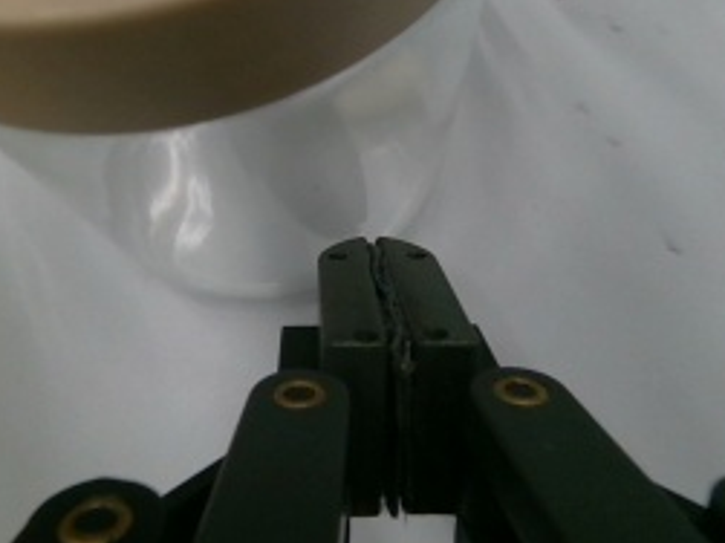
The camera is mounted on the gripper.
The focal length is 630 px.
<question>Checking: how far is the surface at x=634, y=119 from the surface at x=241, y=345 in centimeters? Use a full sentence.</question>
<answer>The distance from the surface at x=634, y=119 to the surface at x=241, y=345 is 9.7 centimetres.</answer>
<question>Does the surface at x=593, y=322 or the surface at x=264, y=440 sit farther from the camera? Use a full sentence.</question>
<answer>Of the surface at x=593, y=322 and the surface at x=264, y=440, the one farther from the camera is the surface at x=593, y=322.</answer>
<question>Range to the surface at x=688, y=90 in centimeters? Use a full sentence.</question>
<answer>Along the camera's viewing axis, the surface at x=688, y=90 is 14.1 centimetres out.</answer>
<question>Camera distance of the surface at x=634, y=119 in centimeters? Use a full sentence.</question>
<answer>By my estimate, the surface at x=634, y=119 is 13.9 centimetres from the camera.</answer>
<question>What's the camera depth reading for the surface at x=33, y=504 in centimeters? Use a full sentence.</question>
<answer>Along the camera's viewing axis, the surface at x=33, y=504 is 12.0 centimetres out.</answer>
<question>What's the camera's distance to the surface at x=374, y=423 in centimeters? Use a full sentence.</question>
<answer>Relative to the camera, the surface at x=374, y=423 sits at a depth of 7.7 centimetres.</answer>
